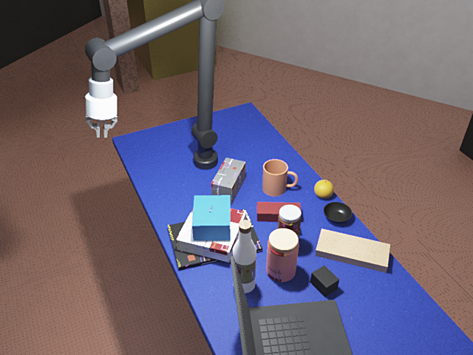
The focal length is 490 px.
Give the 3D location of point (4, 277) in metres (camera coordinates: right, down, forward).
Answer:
(-1.102, 0.476, 2.351)

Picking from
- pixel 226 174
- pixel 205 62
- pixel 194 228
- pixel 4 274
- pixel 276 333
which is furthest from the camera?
pixel 4 274

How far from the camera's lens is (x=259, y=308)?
1261 mm

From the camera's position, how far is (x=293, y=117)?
3.38 meters

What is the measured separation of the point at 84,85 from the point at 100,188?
121.6 centimetres

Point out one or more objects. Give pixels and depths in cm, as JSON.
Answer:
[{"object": "block", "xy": [324, 280], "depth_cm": 129.1}, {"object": "jar", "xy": [282, 255], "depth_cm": 126.2}]

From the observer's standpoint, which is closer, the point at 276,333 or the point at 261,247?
the point at 276,333

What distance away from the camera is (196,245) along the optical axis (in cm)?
136.6

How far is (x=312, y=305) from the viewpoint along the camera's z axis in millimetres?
1270

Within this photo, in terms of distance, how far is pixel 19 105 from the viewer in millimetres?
3502

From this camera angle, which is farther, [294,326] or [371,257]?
[371,257]

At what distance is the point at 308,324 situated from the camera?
1227 mm

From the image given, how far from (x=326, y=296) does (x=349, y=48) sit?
8.901ft

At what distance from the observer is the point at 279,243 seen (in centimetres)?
126.7

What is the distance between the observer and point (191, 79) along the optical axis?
3777 millimetres

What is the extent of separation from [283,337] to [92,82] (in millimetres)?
835

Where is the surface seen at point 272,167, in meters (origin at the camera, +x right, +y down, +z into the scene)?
(0.117, -0.033, 1.615)

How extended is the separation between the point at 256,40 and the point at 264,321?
123.03 inches
